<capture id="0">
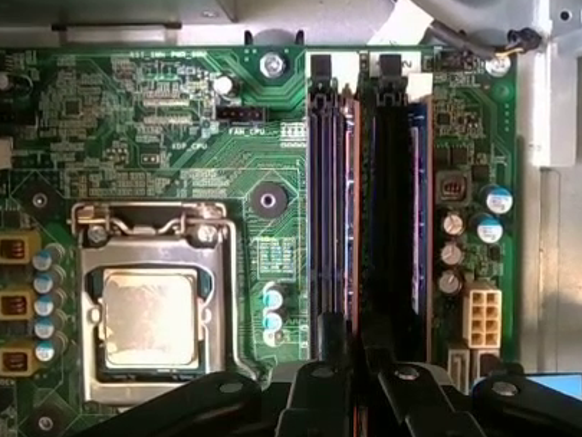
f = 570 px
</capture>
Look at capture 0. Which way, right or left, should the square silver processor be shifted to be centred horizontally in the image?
right
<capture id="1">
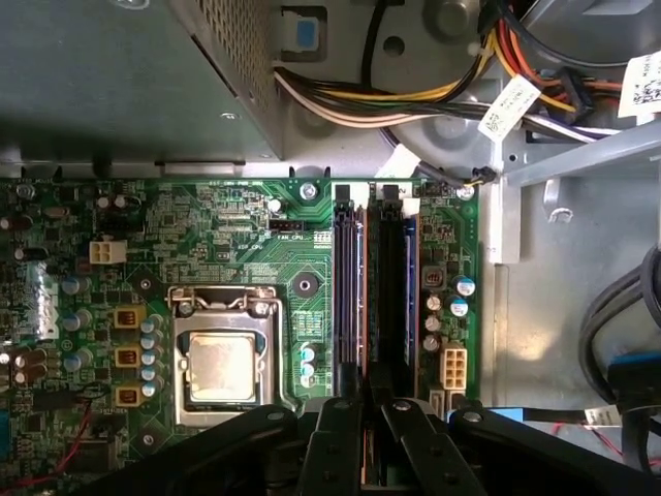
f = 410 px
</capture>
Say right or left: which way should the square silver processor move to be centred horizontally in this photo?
right
